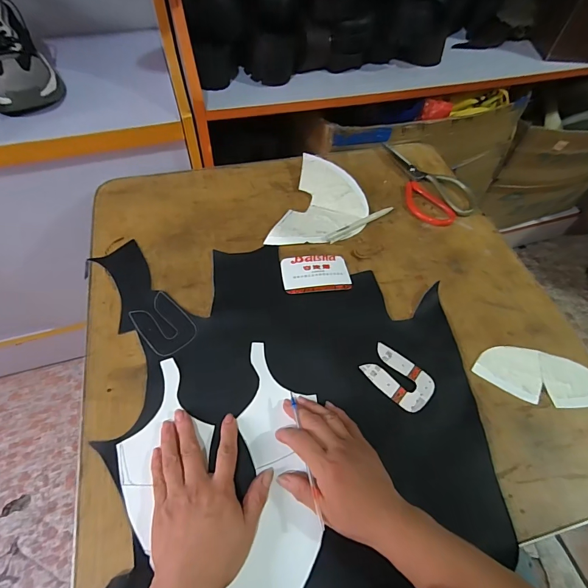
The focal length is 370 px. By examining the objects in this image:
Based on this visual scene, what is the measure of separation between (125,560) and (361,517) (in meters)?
0.215

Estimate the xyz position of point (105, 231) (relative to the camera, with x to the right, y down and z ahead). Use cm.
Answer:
(-27.7, -9.2, 54.0)

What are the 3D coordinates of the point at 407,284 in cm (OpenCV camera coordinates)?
(15.6, -1.3, 50.5)

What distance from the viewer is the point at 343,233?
0.547m

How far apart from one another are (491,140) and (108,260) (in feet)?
2.557

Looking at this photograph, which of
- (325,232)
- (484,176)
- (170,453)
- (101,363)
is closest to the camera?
(170,453)

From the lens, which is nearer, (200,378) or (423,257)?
(200,378)

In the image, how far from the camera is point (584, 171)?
99.8cm

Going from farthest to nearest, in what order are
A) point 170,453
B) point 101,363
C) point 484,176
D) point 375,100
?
point 484,176 > point 375,100 > point 101,363 > point 170,453

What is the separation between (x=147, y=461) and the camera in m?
0.369

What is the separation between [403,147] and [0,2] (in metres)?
0.693

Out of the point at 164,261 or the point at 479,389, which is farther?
the point at 164,261

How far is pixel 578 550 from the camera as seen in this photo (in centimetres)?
80.2

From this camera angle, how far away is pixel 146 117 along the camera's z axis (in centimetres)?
71.0

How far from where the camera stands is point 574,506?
1.193 feet

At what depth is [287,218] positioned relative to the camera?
55.7 cm

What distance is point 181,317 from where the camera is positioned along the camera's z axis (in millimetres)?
464

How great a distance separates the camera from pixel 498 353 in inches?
17.80

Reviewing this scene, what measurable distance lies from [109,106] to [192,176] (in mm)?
239

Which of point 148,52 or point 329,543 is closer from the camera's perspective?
point 329,543

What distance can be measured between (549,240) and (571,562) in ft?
3.294

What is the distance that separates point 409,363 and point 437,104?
0.496 m

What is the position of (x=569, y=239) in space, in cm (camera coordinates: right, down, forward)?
(98.1, -19.4, 130.7)
